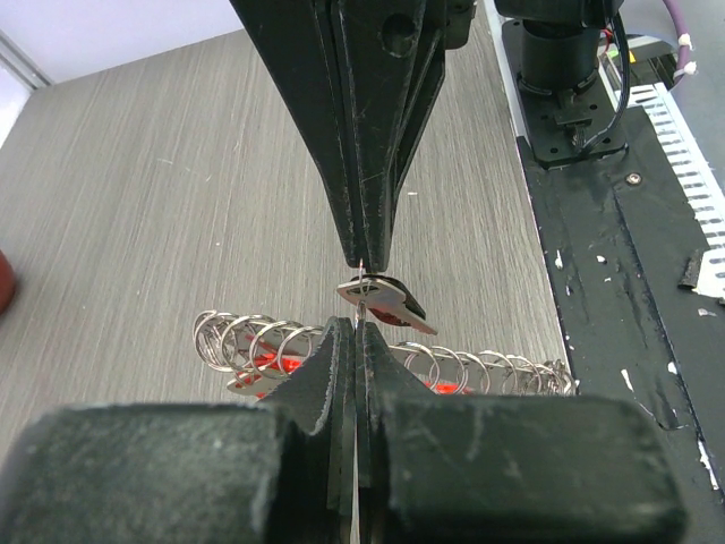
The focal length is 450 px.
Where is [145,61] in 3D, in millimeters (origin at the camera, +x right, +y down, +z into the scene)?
(-329, -321, 666)

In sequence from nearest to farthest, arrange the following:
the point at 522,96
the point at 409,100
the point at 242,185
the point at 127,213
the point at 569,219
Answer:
the point at 409,100, the point at 569,219, the point at 522,96, the point at 242,185, the point at 127,213

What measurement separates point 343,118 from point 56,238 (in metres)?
0.529

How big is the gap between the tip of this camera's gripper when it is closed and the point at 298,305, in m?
0.230

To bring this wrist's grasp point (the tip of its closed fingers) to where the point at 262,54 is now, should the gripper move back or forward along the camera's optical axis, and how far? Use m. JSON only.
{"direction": "back", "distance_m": 0.042}

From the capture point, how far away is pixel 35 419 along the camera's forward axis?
15.44 inches

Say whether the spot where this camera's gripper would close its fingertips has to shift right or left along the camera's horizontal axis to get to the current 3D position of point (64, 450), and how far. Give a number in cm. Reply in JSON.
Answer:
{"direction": "left", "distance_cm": 1.8}

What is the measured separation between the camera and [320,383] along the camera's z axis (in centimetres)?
9.0

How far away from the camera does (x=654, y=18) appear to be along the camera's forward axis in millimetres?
420

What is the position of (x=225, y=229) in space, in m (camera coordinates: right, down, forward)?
(-0.136, -0.044, 0.441)

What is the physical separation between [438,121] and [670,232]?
0.728ft

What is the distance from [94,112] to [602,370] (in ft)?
2.318

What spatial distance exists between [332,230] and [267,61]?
0.294 metres

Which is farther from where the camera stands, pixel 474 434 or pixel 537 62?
pixel 537 62

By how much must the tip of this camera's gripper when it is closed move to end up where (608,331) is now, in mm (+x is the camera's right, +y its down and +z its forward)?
(167, 20, 145)

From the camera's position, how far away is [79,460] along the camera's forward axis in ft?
0.103

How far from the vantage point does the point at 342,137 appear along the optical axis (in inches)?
4.80

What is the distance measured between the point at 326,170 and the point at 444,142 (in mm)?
313

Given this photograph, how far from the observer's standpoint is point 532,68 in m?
0.381

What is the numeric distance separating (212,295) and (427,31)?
328mm

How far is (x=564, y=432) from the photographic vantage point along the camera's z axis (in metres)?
0.033

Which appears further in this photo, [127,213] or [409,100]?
[127,213]

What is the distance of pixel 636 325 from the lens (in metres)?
0.292

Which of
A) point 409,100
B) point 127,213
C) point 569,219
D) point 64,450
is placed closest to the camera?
point 64,450

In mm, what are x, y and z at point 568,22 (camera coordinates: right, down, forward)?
(146, -180, 315)

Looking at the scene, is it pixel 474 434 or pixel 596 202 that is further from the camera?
pixel 596 202

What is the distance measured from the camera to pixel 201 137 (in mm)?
528
